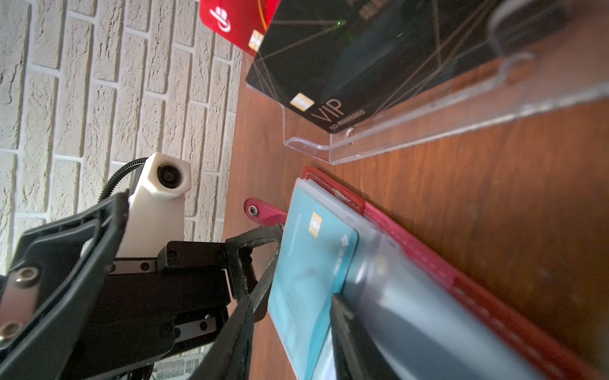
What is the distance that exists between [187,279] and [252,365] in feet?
0.40

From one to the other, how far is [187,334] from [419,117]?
0.18 meters

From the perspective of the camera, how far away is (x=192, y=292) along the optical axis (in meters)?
0.16

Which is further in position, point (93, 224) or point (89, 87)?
point (89, 87)

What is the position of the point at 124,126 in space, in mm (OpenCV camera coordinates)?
(-367, -121, 469)

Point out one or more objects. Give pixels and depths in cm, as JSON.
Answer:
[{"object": "teal credit card", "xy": [313, 263], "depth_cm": 10.6}]

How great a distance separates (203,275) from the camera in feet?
0.56

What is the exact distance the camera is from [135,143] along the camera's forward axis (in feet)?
1.57

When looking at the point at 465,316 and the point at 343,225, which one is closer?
the point at 465,316

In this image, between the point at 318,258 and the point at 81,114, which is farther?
the point at 81,114

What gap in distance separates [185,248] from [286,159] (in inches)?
4.07

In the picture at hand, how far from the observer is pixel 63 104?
16.71 inches

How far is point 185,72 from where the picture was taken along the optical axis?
1.684 ft

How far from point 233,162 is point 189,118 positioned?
0.19m

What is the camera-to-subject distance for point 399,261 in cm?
7.4

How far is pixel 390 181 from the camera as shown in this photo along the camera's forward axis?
8.5cm

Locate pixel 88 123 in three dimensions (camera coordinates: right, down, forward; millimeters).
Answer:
(-421, -120, 441)

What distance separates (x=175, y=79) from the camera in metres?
0.51
